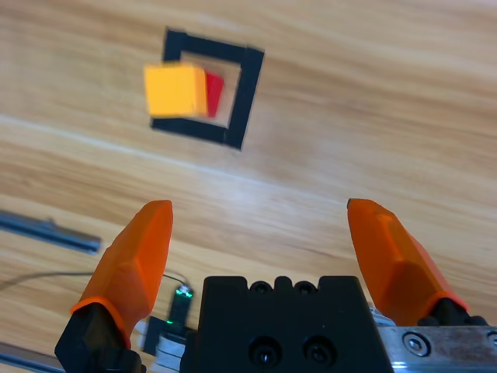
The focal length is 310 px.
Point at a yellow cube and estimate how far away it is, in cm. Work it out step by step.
Location: (175, 85)
Edges: (174, 62), (177, 116)
Size in pixels = √((177 − 174)² + (116 − 62)²) = 54 px
Real size ≈ 4.1 cm
Distance from the camera = focal length × real size ÷ size in pixels = 310 × 4.1 ÷ 54 = 23.5 cm
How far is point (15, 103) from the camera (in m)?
0.34
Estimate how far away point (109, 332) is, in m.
0.09
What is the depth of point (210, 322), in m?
0.07
